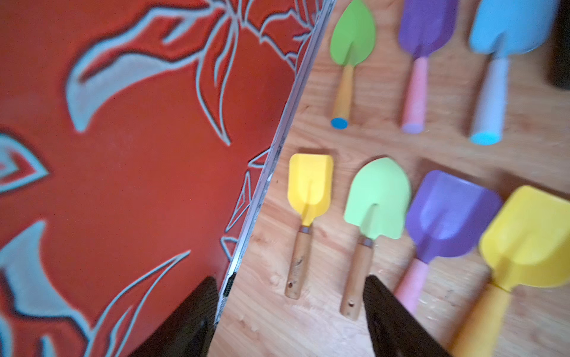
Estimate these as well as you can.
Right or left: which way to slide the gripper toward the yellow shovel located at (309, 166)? right
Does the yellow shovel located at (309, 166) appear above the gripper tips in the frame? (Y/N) Y.
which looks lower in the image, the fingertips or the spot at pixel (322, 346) The spot at pixel (322, 346).
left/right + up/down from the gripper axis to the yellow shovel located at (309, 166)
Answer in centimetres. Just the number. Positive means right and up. 3.3, -4.2
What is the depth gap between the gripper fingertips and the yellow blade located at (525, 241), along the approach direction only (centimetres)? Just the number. 9.1
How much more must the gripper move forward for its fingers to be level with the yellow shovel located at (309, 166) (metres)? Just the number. 0.214
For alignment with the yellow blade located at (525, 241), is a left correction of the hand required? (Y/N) N.
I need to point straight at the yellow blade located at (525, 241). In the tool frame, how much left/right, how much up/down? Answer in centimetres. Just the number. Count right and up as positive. 24.4, -6.4
